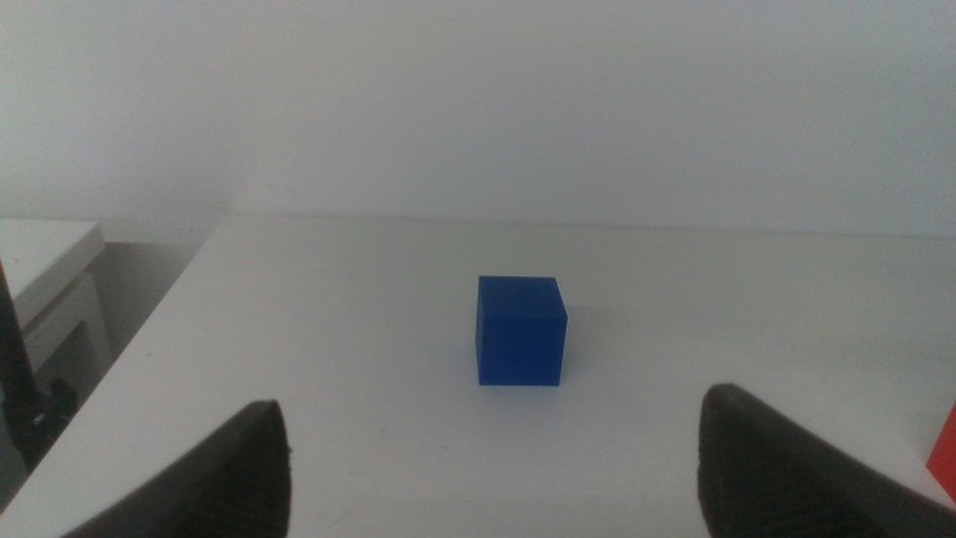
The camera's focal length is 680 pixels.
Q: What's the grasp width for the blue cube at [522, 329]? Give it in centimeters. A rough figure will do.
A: 5 centimeters
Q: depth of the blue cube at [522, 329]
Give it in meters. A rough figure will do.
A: 0.39 meters
